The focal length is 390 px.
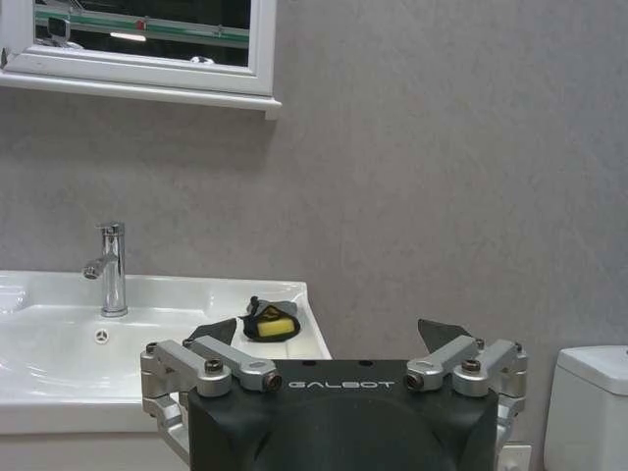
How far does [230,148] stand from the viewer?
827mm

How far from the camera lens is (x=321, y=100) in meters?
0.841

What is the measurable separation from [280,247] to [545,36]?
79.4 centimetres

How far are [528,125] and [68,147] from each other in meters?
1.036

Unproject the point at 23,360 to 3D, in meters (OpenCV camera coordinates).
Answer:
(-0.518, 0.223, 0.683)

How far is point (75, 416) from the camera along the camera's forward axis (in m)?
0.382

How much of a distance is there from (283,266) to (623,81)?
94.0 centimetres

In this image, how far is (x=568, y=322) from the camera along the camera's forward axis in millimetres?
972

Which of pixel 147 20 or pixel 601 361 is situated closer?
pixel 147 20

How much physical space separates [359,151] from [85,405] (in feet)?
2.277

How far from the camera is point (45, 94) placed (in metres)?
0.768

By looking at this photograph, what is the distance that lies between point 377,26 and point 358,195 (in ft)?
1.228

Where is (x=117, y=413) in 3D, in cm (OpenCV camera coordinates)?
(-19.6, 18.1, 38.7)

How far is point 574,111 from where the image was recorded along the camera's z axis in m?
0.914

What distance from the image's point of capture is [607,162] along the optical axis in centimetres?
93.8

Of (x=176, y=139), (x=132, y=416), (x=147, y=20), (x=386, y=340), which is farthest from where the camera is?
(x=386, y=340)

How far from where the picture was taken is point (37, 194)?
30.97 inches

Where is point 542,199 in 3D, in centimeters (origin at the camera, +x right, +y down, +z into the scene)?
(57.3, -9.3, 92.9)

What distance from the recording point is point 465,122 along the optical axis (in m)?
0.886

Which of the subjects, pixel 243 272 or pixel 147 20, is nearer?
pixel 147 20

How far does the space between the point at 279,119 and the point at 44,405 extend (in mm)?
656

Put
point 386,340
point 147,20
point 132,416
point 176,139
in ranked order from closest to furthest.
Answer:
point 132,416 < point 147,20 < point 176,139 < point 386,340
